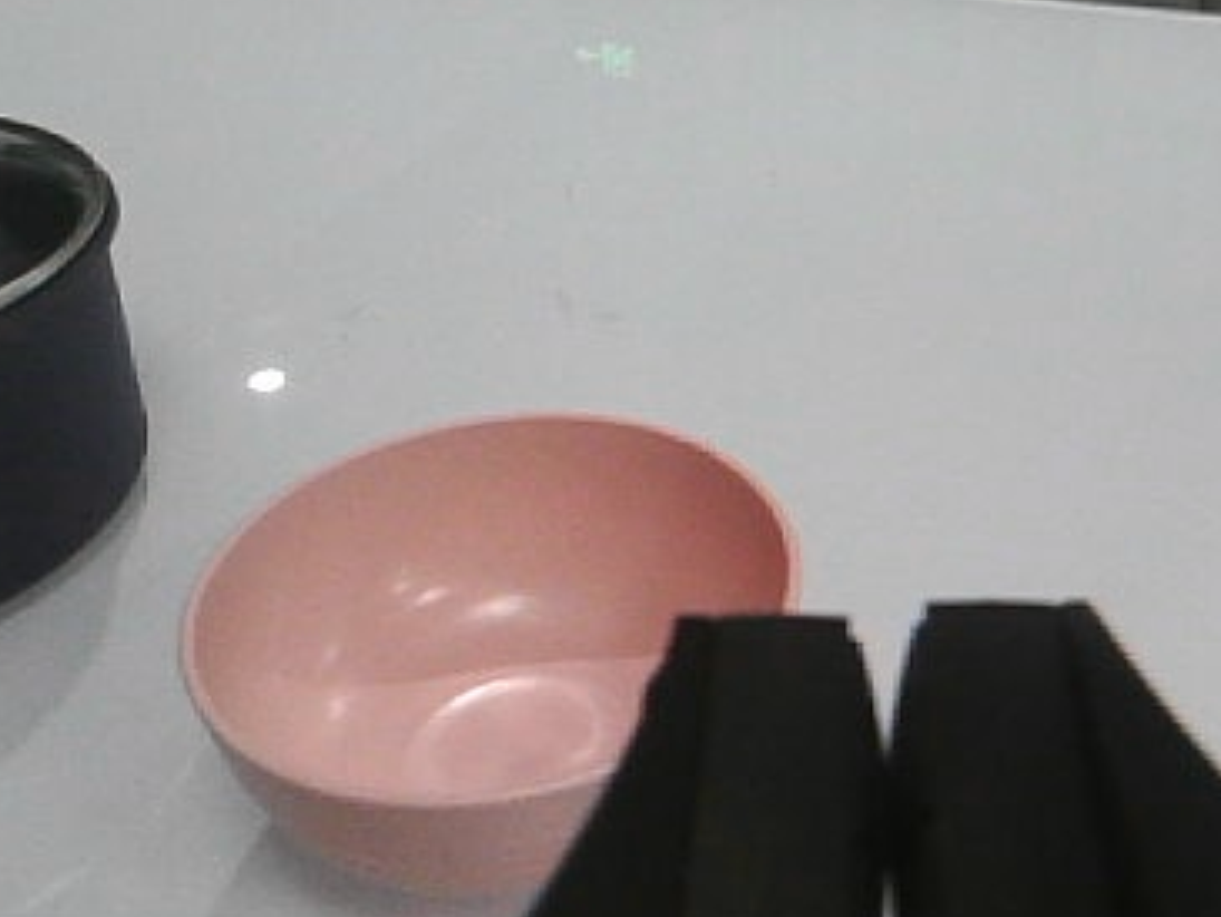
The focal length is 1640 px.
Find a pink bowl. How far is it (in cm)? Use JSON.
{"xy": [423, 647], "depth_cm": 39.9}
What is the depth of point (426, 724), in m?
0.392
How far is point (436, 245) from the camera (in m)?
0.634
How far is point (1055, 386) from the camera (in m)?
0.551
